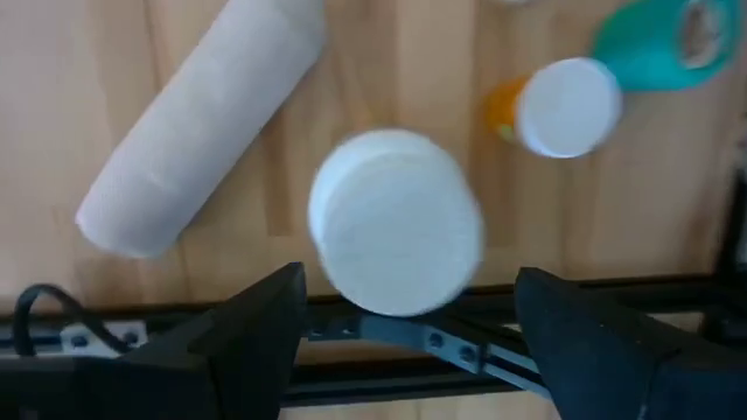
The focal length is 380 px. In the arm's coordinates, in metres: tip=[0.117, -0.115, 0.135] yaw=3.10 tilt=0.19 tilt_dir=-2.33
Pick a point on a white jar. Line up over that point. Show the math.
White jar: at (397, 222)
Where the gripper would land: (411, 279)
Gap right in the picture ≈ -0.004 m
Gap up in the picture ≈ 0.017 m
Picture right, in the arm's axes = (cos(yaw), sin(yaw)) = (cos(3.10), sin(3.10)) = (-0.999, 0.042)
Picture up, in the arm's axes = (-sin(yaw), cos(yaw)) = (-0.042, -0.999)
Move = gap right × picture right + gap up × picture up = -0.004 × (-0.999, 0.042) + 0.017 × (-0.042, -0.999) = (0.003, -0.017) m
New position = tip + move = (0.117, -0.115) + (0.003, -0.017) = (0.120, -0.132) m
Distance to move = √(0.003² + (-0.017)²) = 0.017 m
Lined up before moving (within 0.02 m)? 0.017 < 0.02, so yes
